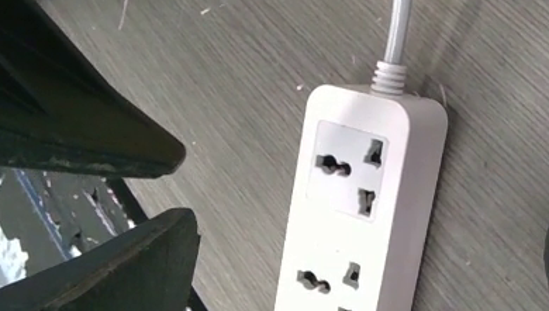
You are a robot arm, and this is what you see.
Query: Which one's nearer, point (394,163) or point (206,9)?
Result: Point (394,163)
Query: How far does point (528,135) sit from point (75,11)? I need it in cm.
Result: 30.7 cm
Query: Depth reading at point (525,9)? I need it in cm.
Result: 22.6 cm
Query: the depth at point (528,135)? I need it in cm.
Result: 22.5 cm
Query: depth check: point (320,66) beyond point (75,11)? Yes or no?
Result: No
Query: From this vantage point, how far off is point (396,40)? I need it in cm.
Result: 23.5 cm
Query: Judging from the image, how far is point (394,163) from point (525,9)? I need it in cm.
Result: 8.1 cm
Query: Distance, point (206,9) to point (320,66)? I need it in cm.
Result: 8.5 cm
